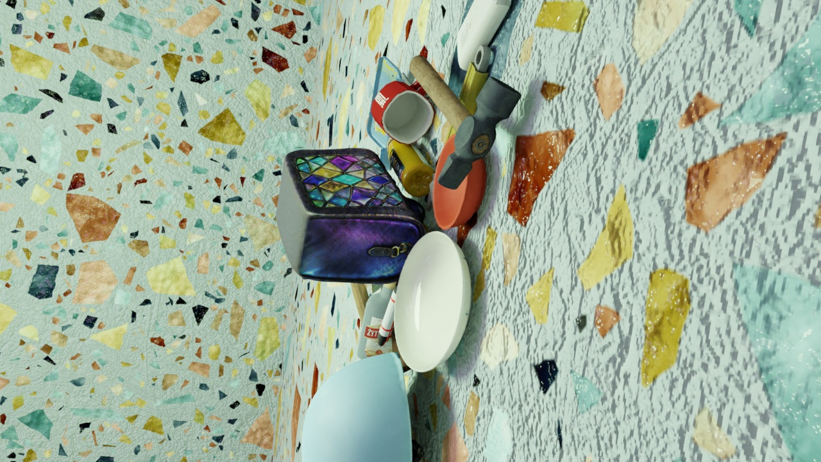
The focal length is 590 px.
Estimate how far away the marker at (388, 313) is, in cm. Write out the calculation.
Edges: (396, 288), (378, 344)
Actual size across the view: about 9.1 cm
Apparent size = sqrt((396 - 378)^2 + (344 - 288)^2) = 59 px
Distance from the camera = focal length * actual size / apparent size = 590 * 9.1 / 59 = 91.0 cm
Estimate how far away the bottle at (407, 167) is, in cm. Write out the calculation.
Edges: (392, 139), (426, 196)
Actual size across the view: about 10.9 cm
Apparent size = sqrt((426 - 392)^2 + (196 - 139)^2) = 66 px
Distance from the camera = focal length * actual size / apparent size = 590 * 10.9 / 66 = 97.4 cm
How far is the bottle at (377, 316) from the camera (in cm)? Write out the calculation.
Edges: (383, 284), (379, 354)
Actual size across the view: about 11.6 cm
Apparent size = sqrt((383 - 379)^2 + (354 - 284)^2) = 70 px
Distance from the camera = focal length * actual size / apparent size = 590 * 11.6 / 70 = 97.8 cm
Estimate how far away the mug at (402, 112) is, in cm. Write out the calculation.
Edges: (381, 88), (426, 132)
Actual size across the view: about 10.4 cm
Apparent size = sqrt((426 - 381)^2 + (132 - 88)^2) = 63 px
Distance from the camera = focal length * actual size / apparent size = 590 * 10.4 / 63 = 97.4 cm
